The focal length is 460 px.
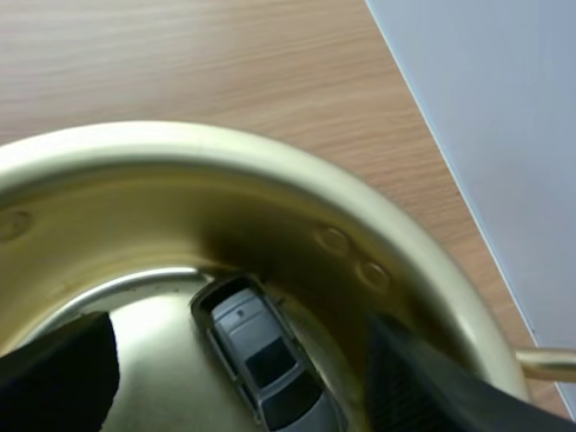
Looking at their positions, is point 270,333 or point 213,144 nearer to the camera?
point 213,144

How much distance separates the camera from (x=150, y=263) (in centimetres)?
15.7

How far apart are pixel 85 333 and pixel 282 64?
0.482ft

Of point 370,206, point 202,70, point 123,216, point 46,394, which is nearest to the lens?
point 46,394

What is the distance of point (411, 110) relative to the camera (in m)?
0.209

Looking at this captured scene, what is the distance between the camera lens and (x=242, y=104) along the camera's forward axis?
7.62 inches

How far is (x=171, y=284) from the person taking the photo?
162 millimetres

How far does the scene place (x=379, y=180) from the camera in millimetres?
193

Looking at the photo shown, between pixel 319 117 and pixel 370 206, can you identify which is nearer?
pixel 370 206

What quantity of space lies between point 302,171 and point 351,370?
3.35 inches

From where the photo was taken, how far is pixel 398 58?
21.4 centimetres

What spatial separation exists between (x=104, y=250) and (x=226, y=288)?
0.131 ft

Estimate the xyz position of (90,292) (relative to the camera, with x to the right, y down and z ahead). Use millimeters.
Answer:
(-67, 26, 155)

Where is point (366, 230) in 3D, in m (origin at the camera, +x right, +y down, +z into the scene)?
(0.018, 0.003, 0.105)

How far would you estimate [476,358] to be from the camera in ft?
0.317

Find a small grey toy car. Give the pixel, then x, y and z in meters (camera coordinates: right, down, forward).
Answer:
[272, 372], at (-0.005, 0.047, 0.138)

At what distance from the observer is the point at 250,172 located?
0.106 meters

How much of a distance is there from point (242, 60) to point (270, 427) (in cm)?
14.8
